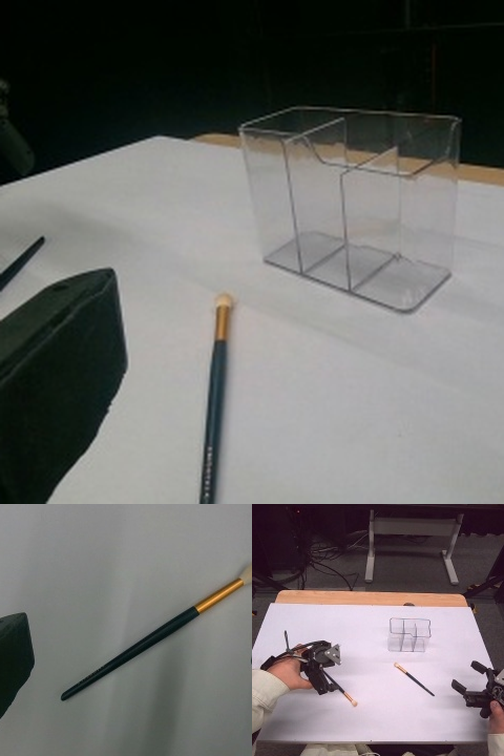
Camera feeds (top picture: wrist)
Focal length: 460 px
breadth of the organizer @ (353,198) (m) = 0.13
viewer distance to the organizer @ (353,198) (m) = 0.25
